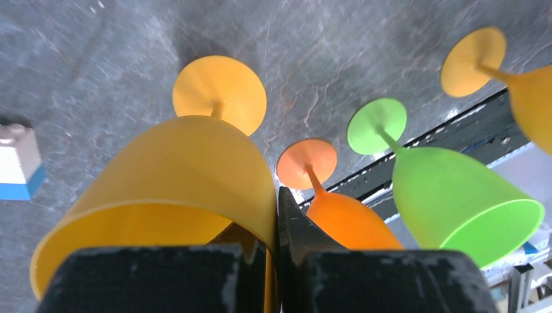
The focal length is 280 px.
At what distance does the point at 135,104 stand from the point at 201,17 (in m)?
0.098

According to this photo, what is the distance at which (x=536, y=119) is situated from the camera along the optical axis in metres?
0.221

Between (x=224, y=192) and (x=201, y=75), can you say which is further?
(x=201, y=75)

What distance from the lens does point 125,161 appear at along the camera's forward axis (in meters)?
0.091

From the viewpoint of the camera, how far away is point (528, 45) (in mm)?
311

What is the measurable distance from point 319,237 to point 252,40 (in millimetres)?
209

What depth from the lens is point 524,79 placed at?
239 mm

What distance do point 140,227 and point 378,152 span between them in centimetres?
29.4

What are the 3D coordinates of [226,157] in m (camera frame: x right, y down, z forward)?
(-0.019, 0.000, 0.099)

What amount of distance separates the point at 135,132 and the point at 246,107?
0.121 metres

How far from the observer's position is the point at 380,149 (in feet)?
1.145

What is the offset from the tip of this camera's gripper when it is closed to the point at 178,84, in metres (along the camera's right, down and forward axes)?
(-0.077, -0.074, 0.066)

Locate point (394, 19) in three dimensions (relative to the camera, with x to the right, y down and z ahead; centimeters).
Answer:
(10.7, -12.9, 26.2)

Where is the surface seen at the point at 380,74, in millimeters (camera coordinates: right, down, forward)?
(104, -87, 292)

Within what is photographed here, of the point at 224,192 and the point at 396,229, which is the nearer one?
the point at 224,192

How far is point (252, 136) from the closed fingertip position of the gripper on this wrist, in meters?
0.159

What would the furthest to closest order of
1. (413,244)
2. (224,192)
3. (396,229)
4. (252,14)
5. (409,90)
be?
(413,244)
(396,229)
(409,90)
(252,14)
(224,192)

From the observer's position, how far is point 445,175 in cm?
20.6

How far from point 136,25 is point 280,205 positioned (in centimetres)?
19.8

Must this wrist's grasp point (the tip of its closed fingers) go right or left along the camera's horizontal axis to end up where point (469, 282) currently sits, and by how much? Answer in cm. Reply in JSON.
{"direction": "right", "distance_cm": 2.3}

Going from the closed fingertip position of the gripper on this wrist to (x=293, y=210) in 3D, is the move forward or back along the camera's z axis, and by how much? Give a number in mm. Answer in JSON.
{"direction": "back", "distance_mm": 42}

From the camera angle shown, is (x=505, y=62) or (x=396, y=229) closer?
(x=505, y=62)

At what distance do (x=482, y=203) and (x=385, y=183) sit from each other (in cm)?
21.0

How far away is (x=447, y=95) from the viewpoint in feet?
1.071

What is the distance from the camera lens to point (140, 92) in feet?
0.820

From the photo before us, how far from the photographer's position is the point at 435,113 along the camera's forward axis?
0.338 metres

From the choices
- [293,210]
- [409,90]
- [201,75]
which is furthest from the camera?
[409,90]
